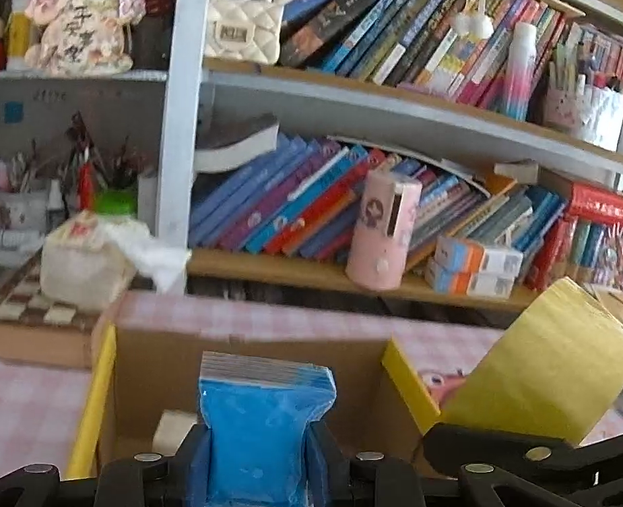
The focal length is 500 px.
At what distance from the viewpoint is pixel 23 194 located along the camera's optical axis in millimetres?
765

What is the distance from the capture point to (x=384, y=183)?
69.6 cm

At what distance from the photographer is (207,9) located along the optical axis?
23.22 inches

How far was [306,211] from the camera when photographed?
77.8 centimetres

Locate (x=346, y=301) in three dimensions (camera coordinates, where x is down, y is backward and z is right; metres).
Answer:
(0.078, -0.818, 0.057)

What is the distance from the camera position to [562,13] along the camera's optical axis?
70.9 cm

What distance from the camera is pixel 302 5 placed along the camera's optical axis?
0.665 metres

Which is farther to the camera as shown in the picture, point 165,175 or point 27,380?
point 165,175

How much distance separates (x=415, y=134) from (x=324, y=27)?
30.8cm

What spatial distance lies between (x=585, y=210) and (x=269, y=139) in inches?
23.94

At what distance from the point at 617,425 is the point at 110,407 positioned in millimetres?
622

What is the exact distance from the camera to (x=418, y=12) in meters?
0.699

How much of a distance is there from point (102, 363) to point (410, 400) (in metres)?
0.229

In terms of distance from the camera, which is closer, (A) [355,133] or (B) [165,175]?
(B) [165,175]

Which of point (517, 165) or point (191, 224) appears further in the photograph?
point (517, 165)

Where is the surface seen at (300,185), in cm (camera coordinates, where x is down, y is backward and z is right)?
(-10.5, -76.5, -1.7)

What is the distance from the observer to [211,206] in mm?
760
